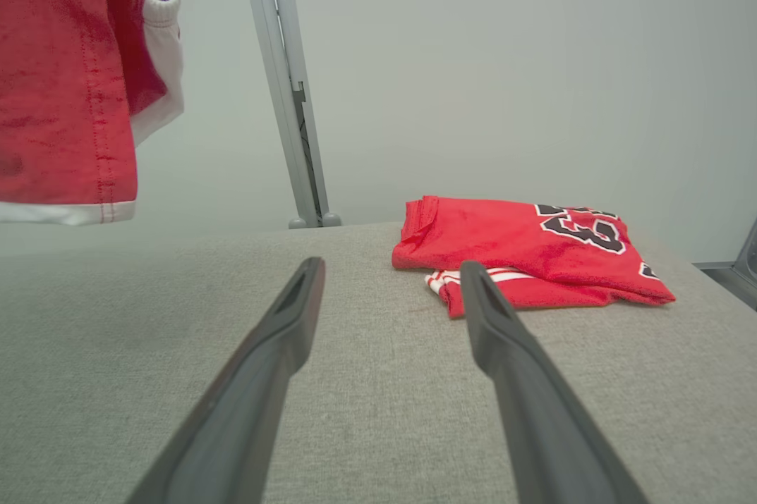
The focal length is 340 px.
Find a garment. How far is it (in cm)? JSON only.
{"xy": [559, 256], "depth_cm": 29.2}
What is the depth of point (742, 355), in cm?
22.6
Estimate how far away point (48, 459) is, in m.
0.18
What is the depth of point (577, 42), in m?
0.56
